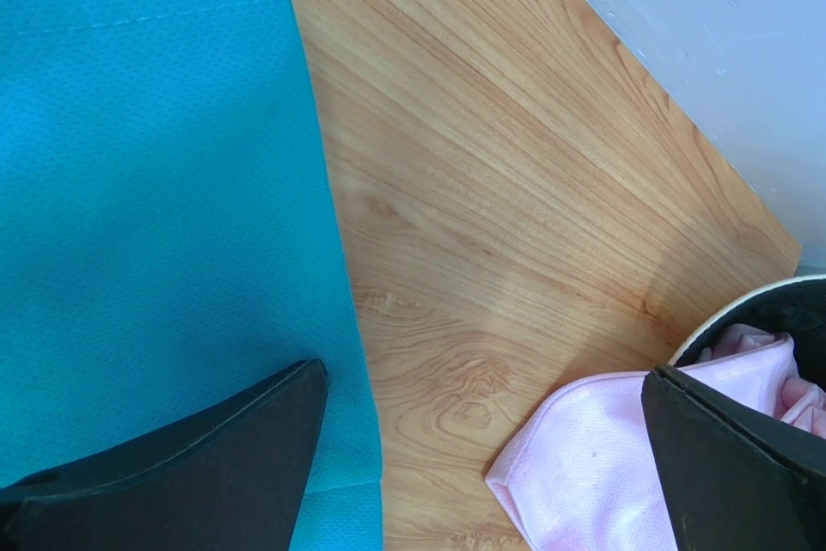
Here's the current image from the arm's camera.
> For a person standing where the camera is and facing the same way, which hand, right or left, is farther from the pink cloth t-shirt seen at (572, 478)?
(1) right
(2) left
2
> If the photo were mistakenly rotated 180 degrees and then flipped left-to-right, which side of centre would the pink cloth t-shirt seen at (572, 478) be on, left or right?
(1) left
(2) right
2
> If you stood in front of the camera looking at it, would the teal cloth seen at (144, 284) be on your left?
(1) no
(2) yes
1
